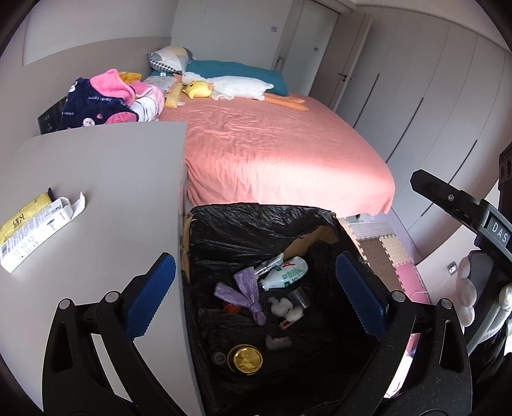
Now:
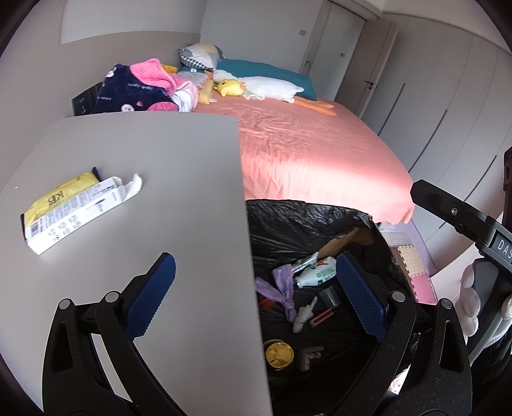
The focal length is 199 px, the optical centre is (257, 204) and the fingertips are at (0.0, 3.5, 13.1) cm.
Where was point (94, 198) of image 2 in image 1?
[46, 219]
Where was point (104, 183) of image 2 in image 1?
[54, 204]
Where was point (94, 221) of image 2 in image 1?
[48, 240]
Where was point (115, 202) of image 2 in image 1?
[63, 221]
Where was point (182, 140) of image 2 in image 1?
[128, 153]
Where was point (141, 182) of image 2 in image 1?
[84, 200]
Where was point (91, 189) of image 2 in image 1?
[43, 210]
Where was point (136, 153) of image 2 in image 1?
[86, 170]
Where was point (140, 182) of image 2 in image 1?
[84, 200]
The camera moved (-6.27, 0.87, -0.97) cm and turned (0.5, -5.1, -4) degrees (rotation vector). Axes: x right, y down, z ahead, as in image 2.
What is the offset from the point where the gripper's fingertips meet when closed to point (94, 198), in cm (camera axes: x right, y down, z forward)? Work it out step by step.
Match in image 1: (46, 219)
Lens distortion: too large to triangulate
Depth ≈ 16.3 cm
Right of the camera ≈ -17.9 cm
Down from the camera ≈ -0.6 cm
From the fingertips = (right, down, depth) - fingertips = (-17.9, -0.6, 16.3) - (0.0, 3.5, 13.1) = (-17.9, -4.1, 3.2) cm
Between the fingers? no
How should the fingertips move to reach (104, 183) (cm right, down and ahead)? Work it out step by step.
Match in image 1: (54, 204)
Lens distortion: too large to triangulate
Depth ≈ 18.0 cm
Right of the camera ≈ -17.9 cm
Down from the camera ≈ -2.5 cm
From the fingertips = (right, down, depth) - fingertips = (-17.9, -2.5, 18.0) - (0.0, 3.5, 13.1) = (-17.9, -6.0, 4.9) cm
Between the fingers? no
